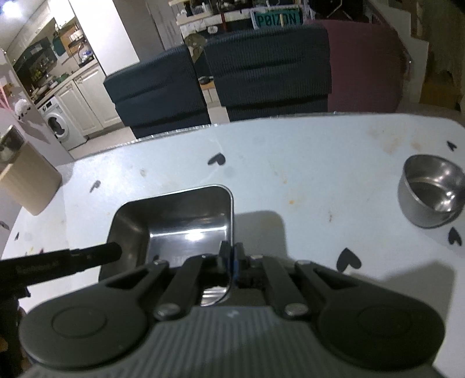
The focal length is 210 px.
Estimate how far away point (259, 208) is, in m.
0.260
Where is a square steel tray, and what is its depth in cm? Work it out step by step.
Pixel: (180, 215)
Opposite edges: (156, 196), (170, 262)
Size in the image = sqrt((170 - 156)^2 + (262 - 196)^2) = 67 px
Actual size ≈ 6.2 cm
Distance = focal length * actual size / size in the image = 210 * 6.2 / 67 = 19.4 cm
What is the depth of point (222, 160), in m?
0.327
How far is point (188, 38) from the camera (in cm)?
143.5
